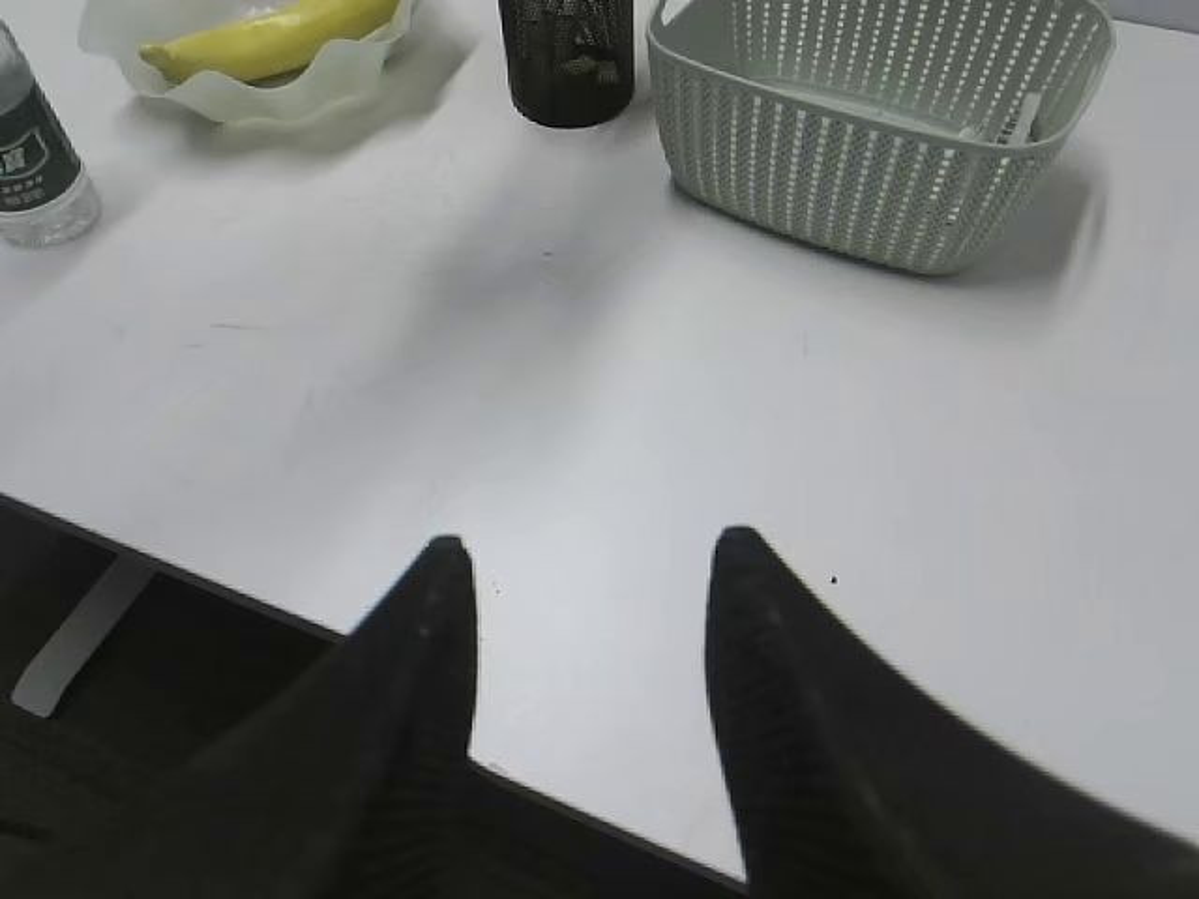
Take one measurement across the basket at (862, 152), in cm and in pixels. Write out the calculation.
Real size ≈ 18.6 cm
Edge pixels: (660, 137), (1066, 137)
Size in pixels = 1066 - 660 = 406 px
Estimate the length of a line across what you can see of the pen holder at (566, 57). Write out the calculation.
Real size ≈ 7.2 cm
Edge pixels: (508, 64), (634, 64)
Size in pixels = 634 - 508 = 126 px
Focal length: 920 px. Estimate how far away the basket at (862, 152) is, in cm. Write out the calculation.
Distance from the camera = focal length × real size / size in pixels = 920 × 18.6 / 406 = 42.1 cm
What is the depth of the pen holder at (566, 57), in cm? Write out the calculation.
Distance from the camera = focal length × real size / size in pixels = 920 × 7.2 / 126 = 52.6 cm
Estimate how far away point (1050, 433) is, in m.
0.395
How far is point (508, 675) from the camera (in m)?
0.339
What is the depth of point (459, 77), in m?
0.573
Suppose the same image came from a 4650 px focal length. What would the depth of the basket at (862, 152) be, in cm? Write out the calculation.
Distance from the camera = focal length × real size / size in pixels = 4650 × 18.6 / 406 = 213.0 cm
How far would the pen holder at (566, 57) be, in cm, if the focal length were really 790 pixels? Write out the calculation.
Distance from the camera = focal length × real size / size in pixels = 790 × 7.2 / 126 = 45.1 cm
